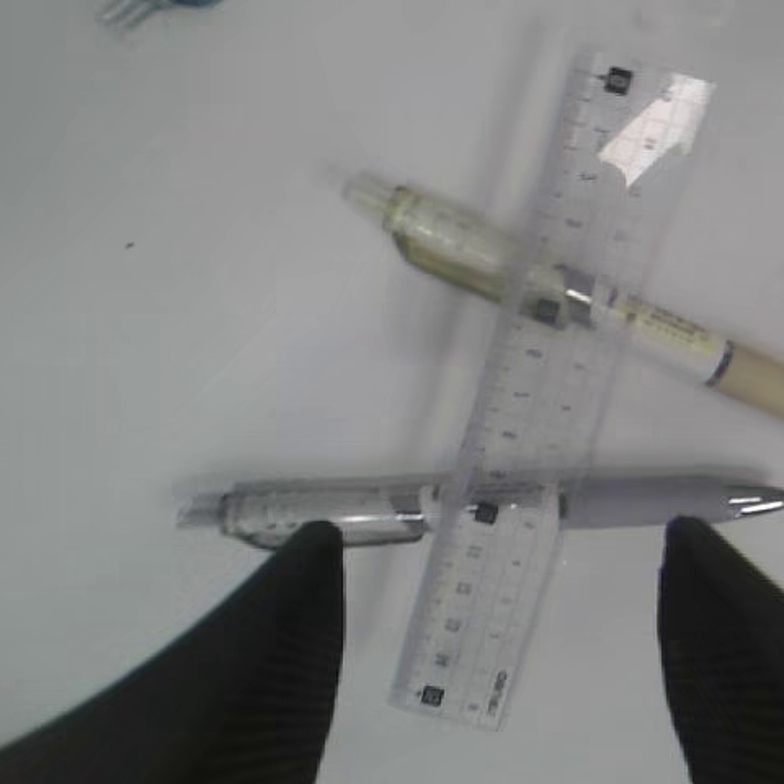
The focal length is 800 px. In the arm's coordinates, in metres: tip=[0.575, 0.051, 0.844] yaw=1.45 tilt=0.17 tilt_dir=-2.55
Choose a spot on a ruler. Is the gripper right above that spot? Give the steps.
Ruler: at (610, 188)
Spot straight below the gripper: (532, 421)
Offset right in the image ≈ 0.016 m
Offset up in the image ≈ 0.055 m
Image right, in the arm's axes = (cos(yaw), sin(yaw)) = (cos(1.45), sin(1.45)) = (0.121, 0.993)
Image up, in the arm's axes = (-sin(yaw), cos(yaw)) = (-0.993, 0.121)
Move = offset right · image right + offset up · image up = 0.016 · (0.121, 0.993) + 0.055 · (-0.993, 0.121) = (-0.053, 0.023) m
New position = tip + move = (0.575, 0.051) + (-0.053, 0.023) = (0.522, 0.074) m
Length of the move = √((-0.053)² + 0.023²) = 0.058 m
Lined up (within 0.02 m)? 0.058 ≥ 0.02, so no
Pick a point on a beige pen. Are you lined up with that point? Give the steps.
Beige pen: at (440, 236)
Spot straight below the gripper: (532, 421)
Offset right in the image ≈ -0.023 m
Offset up in the image ≈ 0.045 m
Image right, in the arm's axes = (cos(yaw), sin(yaw)) = (cos(1.45), sin(1.45)) = (0.121, 0.993)
Image up, in the arm's axes = (-sin(yaw), cos(yaw)) = (-0.993, 0.121)
Move = offset right · image right + offset up · image up = -0.023 · (0.121, 0.993) + 0.045 · (-0.993, 0.121) = (-0.047, -0.017) m
New position = tip + move = (0.575, 0.051) + (-0.047, -0.017) = (0.528, 0.034) m
Length of the move = √((-0.047)² + (-0.017)²) = 0.050 m
Lined up (within 0.02 m)? 0.050 ≥ 0.02, so no
